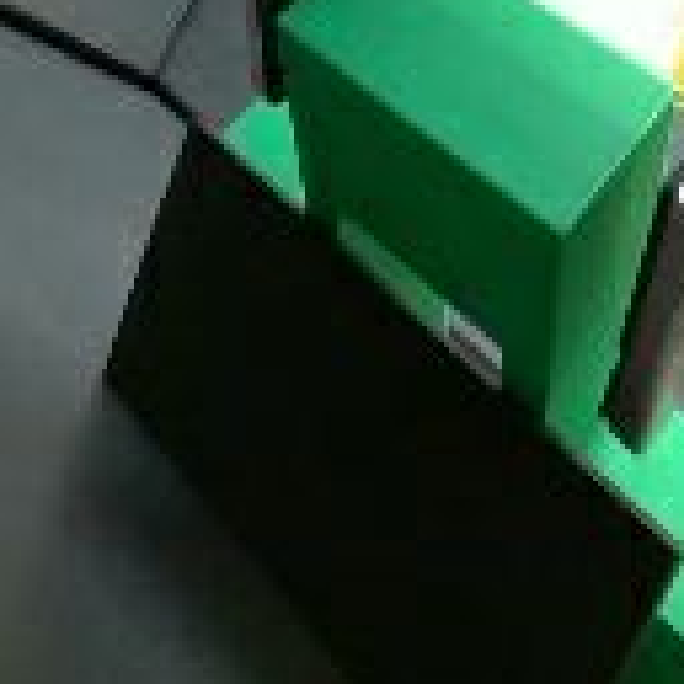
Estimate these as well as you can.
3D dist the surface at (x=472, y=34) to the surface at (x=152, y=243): 0.083 m
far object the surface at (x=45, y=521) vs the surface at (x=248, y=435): the surface at (x=248, y=435)
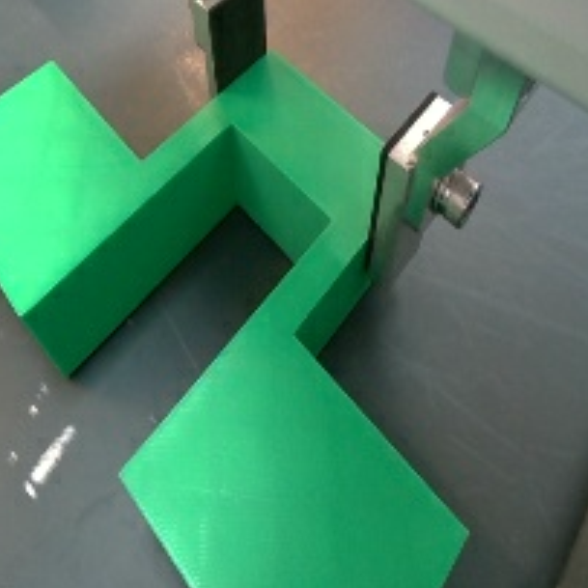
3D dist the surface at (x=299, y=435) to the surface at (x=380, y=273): 0.050 m
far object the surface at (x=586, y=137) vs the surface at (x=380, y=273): the surface at (x=586, y=137)
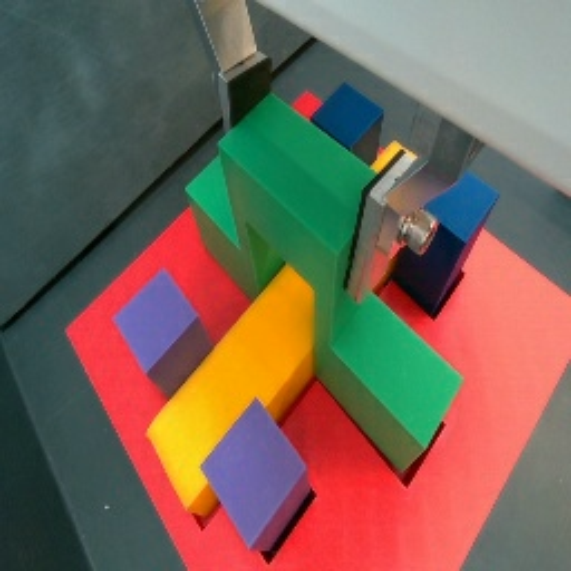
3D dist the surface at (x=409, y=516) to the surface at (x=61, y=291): 0.304 m
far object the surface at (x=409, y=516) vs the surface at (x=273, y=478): the surface at (x=409, y=516)
